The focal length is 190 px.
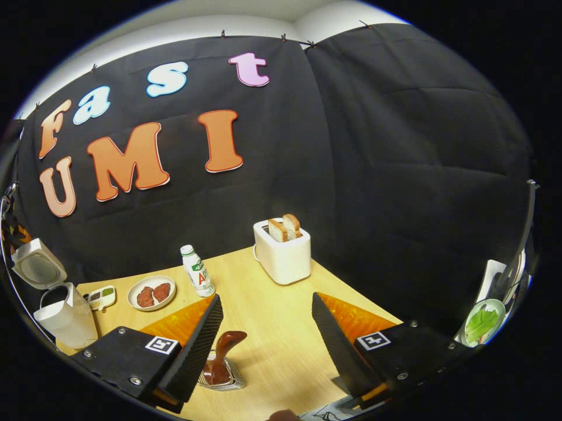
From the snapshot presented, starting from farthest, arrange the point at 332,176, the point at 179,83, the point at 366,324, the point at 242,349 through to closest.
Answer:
1. the point at 332,176
2. the point at 179,83
3. the point at 242,349
4. the point at 366,324

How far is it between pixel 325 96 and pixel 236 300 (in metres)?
1.082

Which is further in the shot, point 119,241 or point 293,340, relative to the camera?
point 119,241

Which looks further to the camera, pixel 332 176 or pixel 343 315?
pixel 332 176

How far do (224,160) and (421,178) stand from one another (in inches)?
30.59

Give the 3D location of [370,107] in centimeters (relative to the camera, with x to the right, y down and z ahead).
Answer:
(39.2, -48.9, 61.8)

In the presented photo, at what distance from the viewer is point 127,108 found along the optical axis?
471mm

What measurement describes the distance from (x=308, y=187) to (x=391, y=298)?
75.2 centimetres

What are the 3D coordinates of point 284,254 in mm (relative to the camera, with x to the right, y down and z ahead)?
(11, 129, 474)

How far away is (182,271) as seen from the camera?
64.5 centimetres

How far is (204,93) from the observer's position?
0.614m

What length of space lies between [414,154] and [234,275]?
821mm

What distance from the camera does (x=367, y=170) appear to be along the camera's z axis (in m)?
0.736

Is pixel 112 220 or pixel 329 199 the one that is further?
pixel 329 199

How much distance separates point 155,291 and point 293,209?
726mm

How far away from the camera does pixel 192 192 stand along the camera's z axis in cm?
70.4

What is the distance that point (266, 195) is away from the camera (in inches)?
33.64

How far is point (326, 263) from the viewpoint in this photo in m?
1.054

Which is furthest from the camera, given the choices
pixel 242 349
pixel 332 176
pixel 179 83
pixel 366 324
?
pixel 332 176

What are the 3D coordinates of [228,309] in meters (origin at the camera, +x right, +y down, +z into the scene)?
(-0.139, 0.313, 0.440)

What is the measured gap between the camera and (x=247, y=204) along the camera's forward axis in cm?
82.5

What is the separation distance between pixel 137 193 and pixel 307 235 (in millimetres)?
671

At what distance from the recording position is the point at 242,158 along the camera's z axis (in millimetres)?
764
